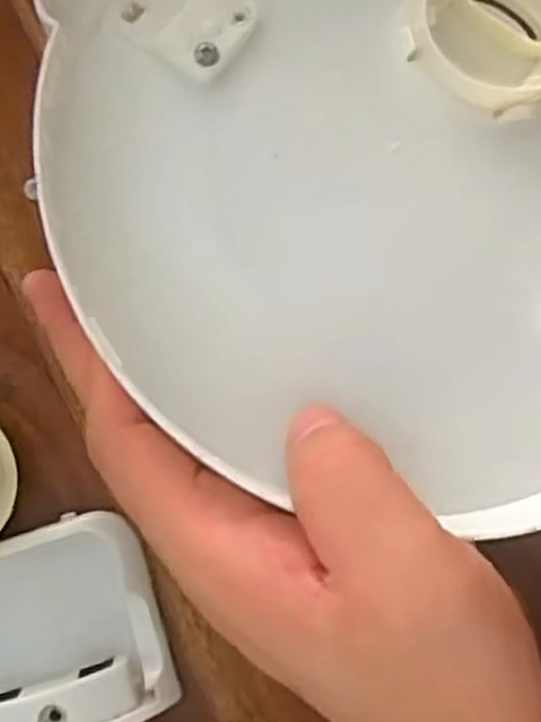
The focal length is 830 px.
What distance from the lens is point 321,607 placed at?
19.7 centimetres

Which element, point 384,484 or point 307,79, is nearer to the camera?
point 384,484

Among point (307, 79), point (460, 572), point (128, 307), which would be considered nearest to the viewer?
point (460, 572)

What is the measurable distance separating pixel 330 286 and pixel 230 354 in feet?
0.118

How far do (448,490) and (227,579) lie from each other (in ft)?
0.232

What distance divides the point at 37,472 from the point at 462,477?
0.428 feet

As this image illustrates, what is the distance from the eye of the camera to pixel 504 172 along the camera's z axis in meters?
0.254

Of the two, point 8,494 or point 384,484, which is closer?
point 384,484

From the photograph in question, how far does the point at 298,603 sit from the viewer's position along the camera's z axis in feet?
0.650

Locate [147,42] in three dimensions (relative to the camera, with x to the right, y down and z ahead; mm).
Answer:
(-37, -95, 237)

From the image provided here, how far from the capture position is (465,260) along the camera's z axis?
9.80 inches

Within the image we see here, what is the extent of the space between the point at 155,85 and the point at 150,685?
0.176 m

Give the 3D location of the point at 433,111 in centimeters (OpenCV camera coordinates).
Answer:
(5.0, -7.7, 25.3)

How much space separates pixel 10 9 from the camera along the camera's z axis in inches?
10.98

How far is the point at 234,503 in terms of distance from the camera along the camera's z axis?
0.690ft

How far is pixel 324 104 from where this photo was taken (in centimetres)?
24.8

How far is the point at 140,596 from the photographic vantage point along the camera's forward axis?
0.263m

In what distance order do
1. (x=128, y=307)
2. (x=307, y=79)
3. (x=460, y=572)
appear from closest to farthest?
(x=460, y=572) < (x=128, y=307) < (x=307, y=79)

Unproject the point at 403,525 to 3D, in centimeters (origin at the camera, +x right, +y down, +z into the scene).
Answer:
(2.8, 3.5, 19.1)

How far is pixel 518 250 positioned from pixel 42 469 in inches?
6.40

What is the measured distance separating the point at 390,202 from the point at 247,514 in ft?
0.331

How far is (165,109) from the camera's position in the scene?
0.764 feet
